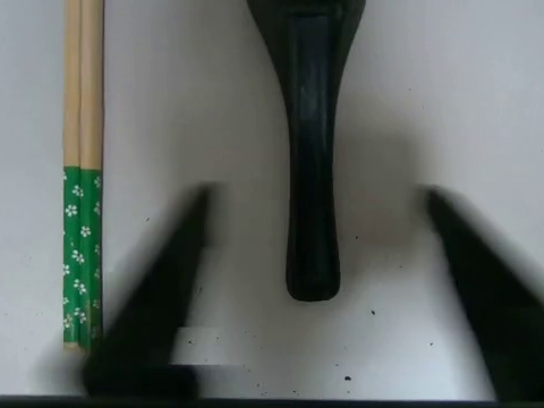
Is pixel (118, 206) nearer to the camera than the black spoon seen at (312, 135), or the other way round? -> The nearer one is the black spoon seen at (312, 135).
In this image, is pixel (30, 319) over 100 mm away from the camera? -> yes
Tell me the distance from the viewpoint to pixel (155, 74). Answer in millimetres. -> It's roughly 164 mm from the lens.
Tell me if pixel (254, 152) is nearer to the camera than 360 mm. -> yes
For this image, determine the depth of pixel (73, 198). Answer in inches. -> 6.3 in or so.
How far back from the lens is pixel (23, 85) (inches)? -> Somewhere near 6.6 in.
